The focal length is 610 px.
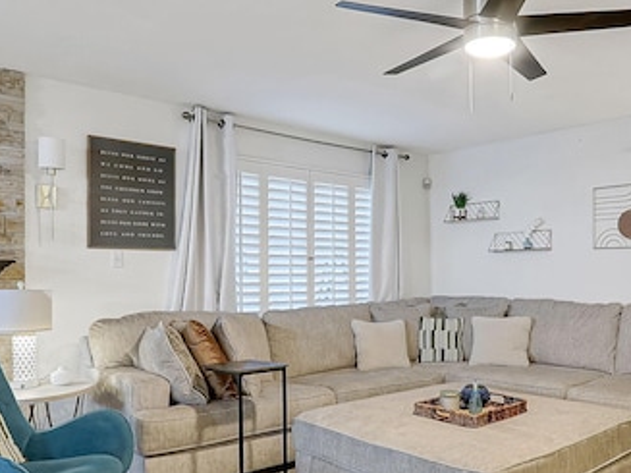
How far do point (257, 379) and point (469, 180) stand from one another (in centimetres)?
336

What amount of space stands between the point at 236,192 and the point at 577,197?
2947 millimetres

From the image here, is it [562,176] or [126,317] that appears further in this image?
[562,176]

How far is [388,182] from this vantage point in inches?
242

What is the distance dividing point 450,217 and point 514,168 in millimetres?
872

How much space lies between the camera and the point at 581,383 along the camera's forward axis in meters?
3.95

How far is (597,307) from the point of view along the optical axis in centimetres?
460

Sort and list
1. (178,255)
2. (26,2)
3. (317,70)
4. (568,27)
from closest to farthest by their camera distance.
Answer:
(568,27) < (26,2) < (317,70) < (178,255)

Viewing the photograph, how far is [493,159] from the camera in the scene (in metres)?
5.95

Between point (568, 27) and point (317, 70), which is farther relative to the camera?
point (317, 70)

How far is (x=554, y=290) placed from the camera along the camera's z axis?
5.32 m

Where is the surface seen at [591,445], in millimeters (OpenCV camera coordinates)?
(1296, 979, 2671)

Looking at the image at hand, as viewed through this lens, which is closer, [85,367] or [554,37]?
[554,37]

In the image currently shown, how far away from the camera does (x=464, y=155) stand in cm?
626

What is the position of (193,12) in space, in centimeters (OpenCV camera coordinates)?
(-59, -112, 326)

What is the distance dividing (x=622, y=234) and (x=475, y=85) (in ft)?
6.16

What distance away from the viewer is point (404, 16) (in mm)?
2514

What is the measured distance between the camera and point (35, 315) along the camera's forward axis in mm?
3638

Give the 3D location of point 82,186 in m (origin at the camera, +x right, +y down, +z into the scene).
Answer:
(-1.59, -0.33, 4.55)

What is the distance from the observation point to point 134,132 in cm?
478

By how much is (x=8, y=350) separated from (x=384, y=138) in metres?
3.53

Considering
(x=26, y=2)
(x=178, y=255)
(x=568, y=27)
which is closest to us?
(x=568, y=27)

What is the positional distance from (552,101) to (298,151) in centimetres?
227
